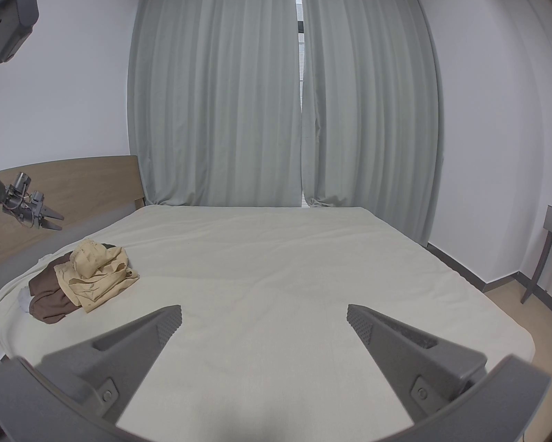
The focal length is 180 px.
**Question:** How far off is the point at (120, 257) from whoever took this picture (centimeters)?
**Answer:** Somewhere near 51.9 centimeters.

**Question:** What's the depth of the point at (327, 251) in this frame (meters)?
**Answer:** About 0.751 meters.

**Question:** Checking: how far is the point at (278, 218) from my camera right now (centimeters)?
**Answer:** It's roughly 116.8 centimeters from the lens.

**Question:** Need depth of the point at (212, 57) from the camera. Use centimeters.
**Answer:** Its depth is about 105.1 centimeters.

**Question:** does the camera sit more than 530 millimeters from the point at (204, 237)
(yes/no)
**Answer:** Yes

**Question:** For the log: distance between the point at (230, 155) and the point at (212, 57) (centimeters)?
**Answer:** ~84.2 centimeters

